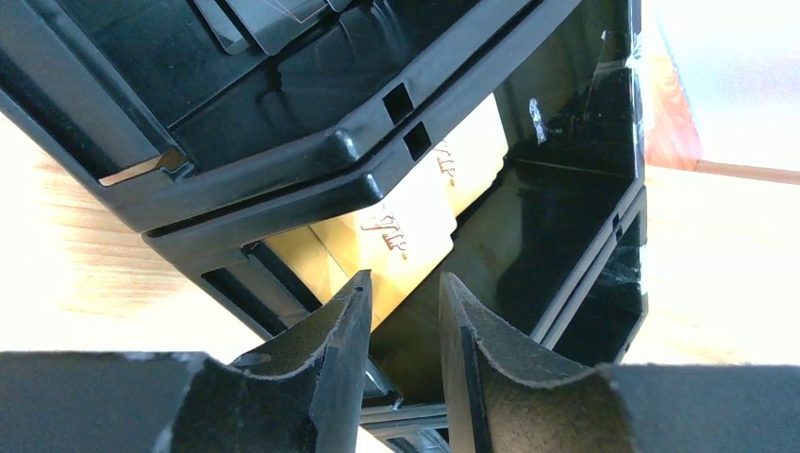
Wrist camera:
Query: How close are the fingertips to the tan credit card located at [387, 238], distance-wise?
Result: ~4.6 centimeters.
